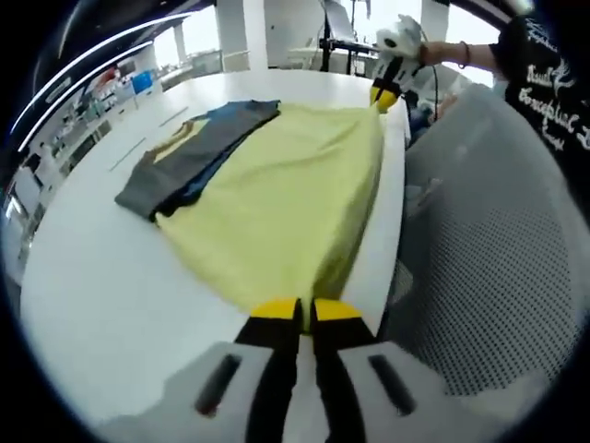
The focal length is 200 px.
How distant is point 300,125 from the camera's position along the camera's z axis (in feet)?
0.982

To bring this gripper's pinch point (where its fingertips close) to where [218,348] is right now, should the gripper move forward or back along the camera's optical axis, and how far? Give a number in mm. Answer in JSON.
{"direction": "back", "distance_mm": 67}

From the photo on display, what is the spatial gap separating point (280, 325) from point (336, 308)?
0.033 metres

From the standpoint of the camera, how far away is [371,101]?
0.292 meters

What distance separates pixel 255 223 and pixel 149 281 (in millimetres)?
133

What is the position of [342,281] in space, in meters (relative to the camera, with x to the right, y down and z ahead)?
(0.033, 0.053, 0.153)

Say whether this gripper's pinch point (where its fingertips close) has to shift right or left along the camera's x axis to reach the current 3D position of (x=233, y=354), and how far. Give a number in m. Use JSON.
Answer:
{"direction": "left", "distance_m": 0.023}

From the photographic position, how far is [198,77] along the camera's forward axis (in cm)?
185.1

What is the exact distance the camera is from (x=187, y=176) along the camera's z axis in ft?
0.720

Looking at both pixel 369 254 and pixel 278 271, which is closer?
pixel 278 271

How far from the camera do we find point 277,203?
0.626 ft

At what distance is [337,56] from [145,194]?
2.151 metres

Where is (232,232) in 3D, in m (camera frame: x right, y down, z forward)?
(-0.064, 0.014, 0.170)

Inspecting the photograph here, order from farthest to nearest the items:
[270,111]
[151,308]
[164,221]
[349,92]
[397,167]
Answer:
[349,92] > [270,111] > [397,167] > [164,221] > [151,308]

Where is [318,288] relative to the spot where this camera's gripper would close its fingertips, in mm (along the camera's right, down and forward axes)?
(14, 0, 8)

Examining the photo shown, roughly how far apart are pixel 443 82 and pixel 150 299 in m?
2.184

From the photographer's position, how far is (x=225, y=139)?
273mm

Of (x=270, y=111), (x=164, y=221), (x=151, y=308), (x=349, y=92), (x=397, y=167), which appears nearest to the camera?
(x=151, y=308)

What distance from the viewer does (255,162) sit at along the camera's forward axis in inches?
9.14

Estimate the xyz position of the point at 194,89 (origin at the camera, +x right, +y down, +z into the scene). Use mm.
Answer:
(-450, -528, 588)

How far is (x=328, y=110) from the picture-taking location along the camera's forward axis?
331mm

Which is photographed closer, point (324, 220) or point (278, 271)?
point (278, 271)

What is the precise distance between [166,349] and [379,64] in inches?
19.65

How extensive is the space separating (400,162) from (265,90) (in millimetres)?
419

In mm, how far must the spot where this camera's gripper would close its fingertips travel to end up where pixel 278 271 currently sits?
27

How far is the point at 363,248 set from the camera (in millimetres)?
171

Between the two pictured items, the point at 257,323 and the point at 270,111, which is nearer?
the point at 257,323
